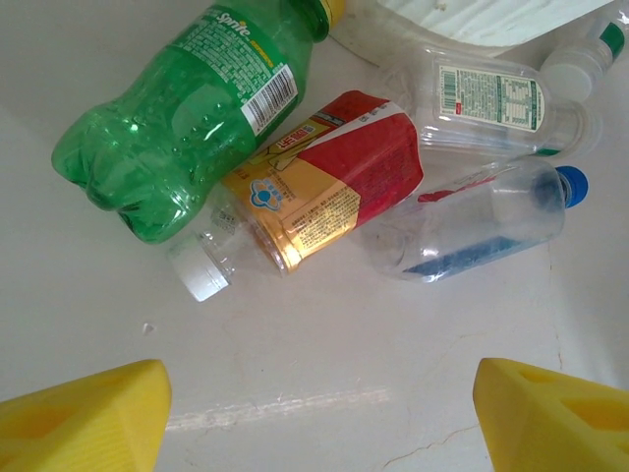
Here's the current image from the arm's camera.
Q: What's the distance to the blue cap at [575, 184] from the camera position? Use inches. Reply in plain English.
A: It's roughly 10.3 inches from the lens.
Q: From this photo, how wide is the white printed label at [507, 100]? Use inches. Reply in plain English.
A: Best guess: 1.1 inches.
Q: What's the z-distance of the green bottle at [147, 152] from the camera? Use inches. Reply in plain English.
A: Somewhere near 6.0 inches.
